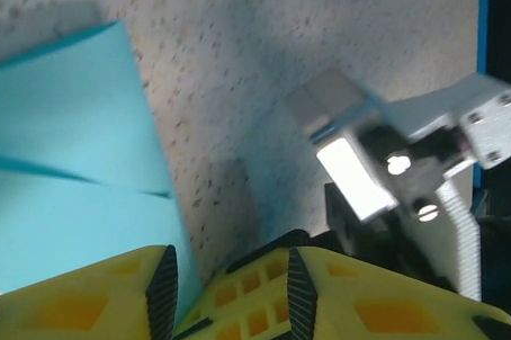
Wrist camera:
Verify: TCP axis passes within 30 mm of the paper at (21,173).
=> no
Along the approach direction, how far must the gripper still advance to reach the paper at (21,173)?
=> I'd say 31 mm.
